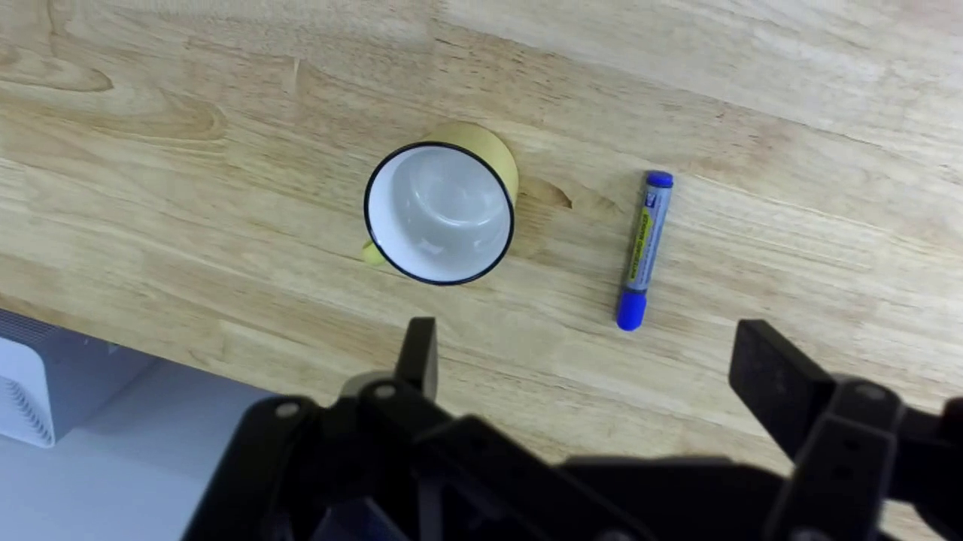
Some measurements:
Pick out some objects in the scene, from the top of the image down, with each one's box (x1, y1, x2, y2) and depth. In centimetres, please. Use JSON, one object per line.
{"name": "yellow enamel mug", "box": [363, 122, 518, 285], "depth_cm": 43.0}
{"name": "blue marker", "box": [618, 171, 673, 331], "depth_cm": 38.5}

